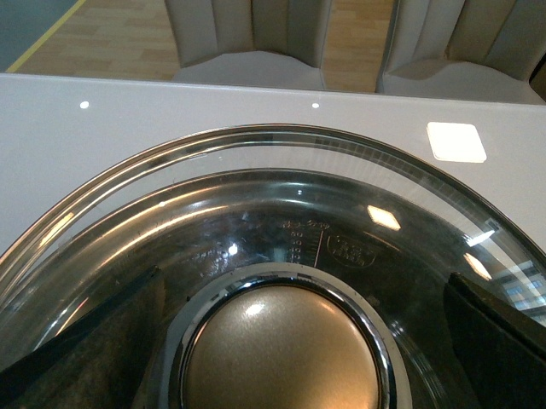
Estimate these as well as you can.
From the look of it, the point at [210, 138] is 18.1 cm from the camera.
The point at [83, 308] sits 15.6 cm from the camera.
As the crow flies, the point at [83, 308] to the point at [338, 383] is 13.2 cm.
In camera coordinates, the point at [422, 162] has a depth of 17.3 cm.
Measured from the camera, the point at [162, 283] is 9.9 cm away.
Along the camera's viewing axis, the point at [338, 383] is 7.2 cm out.
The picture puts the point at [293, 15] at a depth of 99.0 cm.
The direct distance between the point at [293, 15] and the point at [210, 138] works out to 97.2 cm.
